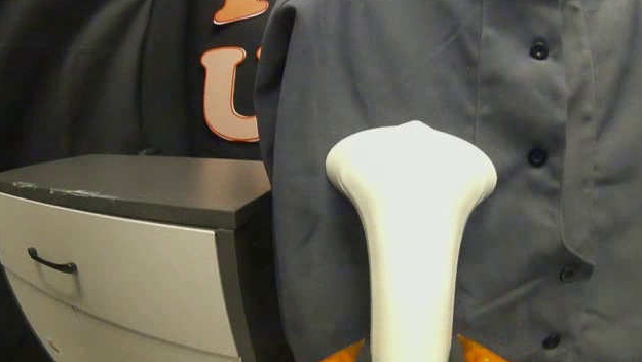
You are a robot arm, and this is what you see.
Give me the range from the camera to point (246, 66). 98.6cm
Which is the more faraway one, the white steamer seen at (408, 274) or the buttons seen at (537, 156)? The buttons
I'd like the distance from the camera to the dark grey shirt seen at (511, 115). 21.6cm
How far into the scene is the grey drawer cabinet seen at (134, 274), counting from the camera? 29.8cm
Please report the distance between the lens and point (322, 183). 24.5cm
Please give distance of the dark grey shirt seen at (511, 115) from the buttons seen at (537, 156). 4.1cm
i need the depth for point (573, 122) 20.5cm
